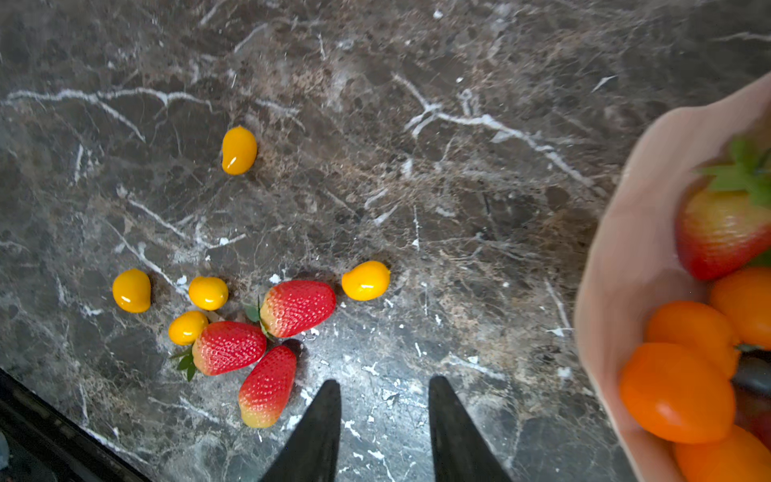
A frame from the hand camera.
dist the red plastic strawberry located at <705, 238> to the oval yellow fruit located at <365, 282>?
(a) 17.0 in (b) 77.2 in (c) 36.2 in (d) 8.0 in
(d)
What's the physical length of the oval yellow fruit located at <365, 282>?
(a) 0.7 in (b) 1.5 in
(b)
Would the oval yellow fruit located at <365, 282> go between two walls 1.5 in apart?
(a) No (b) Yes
(b)
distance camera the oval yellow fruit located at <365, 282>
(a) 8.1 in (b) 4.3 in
(a)
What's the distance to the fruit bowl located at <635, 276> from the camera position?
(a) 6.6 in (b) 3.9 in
(a)
